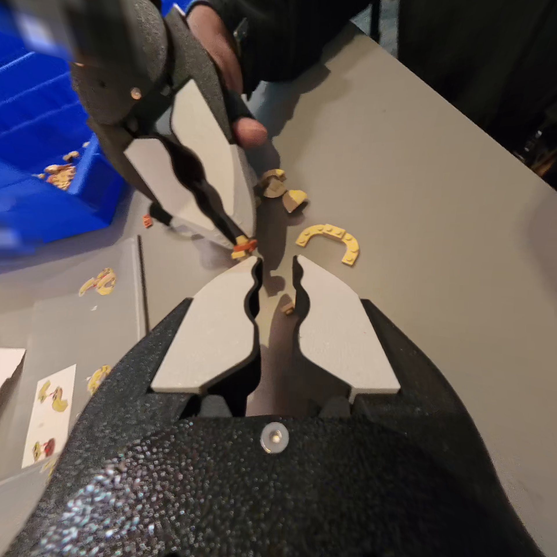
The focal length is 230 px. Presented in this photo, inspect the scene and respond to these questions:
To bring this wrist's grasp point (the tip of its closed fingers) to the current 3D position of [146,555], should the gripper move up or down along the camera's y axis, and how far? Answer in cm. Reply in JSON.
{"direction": "down", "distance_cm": 5.3}

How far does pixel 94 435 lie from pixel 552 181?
270 mm

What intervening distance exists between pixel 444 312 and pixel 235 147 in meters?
0.160

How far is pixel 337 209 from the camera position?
0.639ft

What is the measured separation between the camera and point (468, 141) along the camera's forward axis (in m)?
0.188

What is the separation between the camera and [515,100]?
6.25 inches

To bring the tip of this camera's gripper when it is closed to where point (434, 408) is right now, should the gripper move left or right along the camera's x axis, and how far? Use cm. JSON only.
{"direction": "right", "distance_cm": 4.0}

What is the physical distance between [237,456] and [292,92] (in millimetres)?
351

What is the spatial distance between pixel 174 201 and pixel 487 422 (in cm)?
21.6

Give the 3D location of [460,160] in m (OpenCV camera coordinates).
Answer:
(0.142, -0.092, 0.182)

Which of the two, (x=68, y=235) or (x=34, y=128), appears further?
(x=34, y=128)

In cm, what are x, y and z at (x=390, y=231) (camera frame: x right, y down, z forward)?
(8.3, -3.5, 17.4)

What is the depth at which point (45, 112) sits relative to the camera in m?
0.324

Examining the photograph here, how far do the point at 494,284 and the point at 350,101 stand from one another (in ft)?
0.735

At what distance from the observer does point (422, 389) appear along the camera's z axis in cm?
6.2

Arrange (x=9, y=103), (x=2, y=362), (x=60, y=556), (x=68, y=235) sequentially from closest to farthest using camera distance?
1. (x=60, y=556)
2. (x=2, y=362)
3. (x=68, y=235)
4. (x=9, y=103)

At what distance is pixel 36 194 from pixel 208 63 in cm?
20.1

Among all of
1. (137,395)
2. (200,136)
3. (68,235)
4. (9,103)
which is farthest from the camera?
(9,103)

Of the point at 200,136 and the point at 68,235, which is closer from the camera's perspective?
the point at 200,136

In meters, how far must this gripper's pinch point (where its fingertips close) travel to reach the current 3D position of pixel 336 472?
0.110

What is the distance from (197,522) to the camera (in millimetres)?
39

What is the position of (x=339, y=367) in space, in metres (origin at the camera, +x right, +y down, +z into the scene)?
(0.018, 0.026, 0.068)

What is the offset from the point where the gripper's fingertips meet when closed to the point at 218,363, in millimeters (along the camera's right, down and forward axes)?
(-17, 36, -74)

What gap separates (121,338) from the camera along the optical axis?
0.195 meters

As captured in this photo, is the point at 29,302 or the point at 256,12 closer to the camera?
the point at 256,12

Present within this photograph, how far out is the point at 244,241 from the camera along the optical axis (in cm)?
15.8

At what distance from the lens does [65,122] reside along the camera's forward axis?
336 mm
